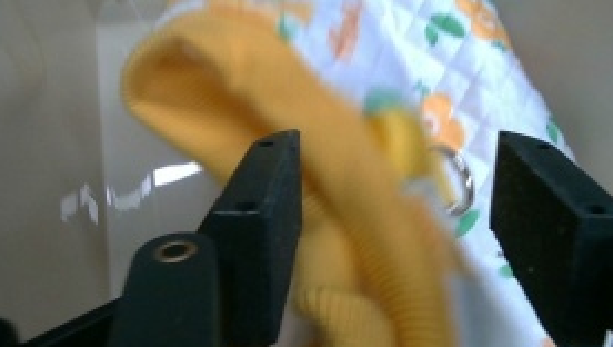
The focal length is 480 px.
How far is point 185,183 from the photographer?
0.606 ft

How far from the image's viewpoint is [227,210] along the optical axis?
0.246ft

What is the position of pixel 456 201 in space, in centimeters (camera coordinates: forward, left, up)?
(15.8, -5.0, -0.9)

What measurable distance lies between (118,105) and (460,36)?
13.3 centimetres

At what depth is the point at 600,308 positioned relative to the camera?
7.1 cm

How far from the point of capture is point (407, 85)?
16.3 cm

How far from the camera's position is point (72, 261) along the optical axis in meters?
0.155

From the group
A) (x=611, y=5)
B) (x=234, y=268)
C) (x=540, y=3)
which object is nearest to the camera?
(x=234, y=268)

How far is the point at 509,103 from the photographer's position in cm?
16.5

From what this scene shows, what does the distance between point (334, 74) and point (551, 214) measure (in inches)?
3.74

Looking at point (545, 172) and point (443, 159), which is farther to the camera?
point (443, 159)

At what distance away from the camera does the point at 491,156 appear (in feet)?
0.530

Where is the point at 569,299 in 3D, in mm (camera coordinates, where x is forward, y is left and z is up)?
(71, -40, -19)

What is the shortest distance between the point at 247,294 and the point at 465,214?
0.339 ft

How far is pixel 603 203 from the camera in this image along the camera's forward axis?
0.069 meters

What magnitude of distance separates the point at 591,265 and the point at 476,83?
0.109m
